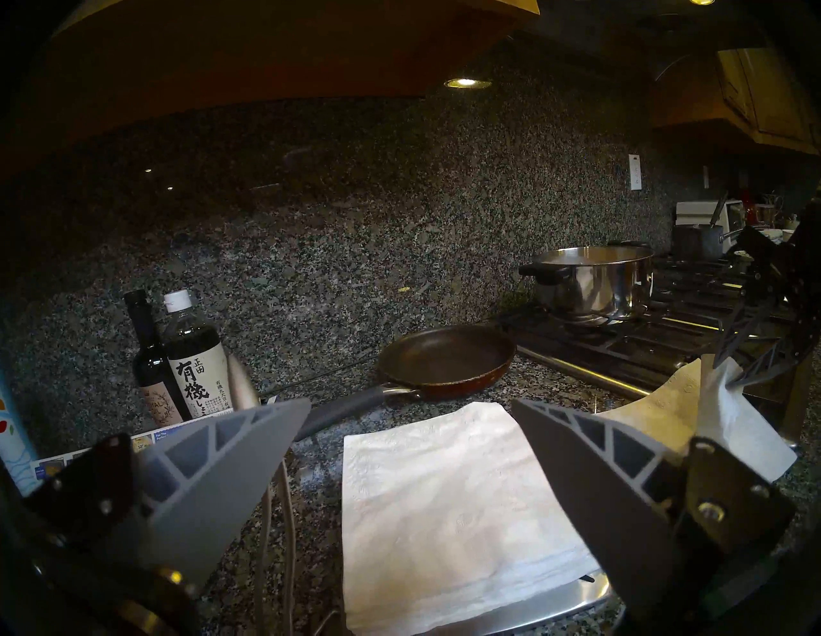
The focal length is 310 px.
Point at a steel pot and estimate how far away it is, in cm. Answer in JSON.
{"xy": [591, 280], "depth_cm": 46.6}
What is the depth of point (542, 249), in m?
0.743
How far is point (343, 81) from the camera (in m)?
0.434
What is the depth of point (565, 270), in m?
0.455
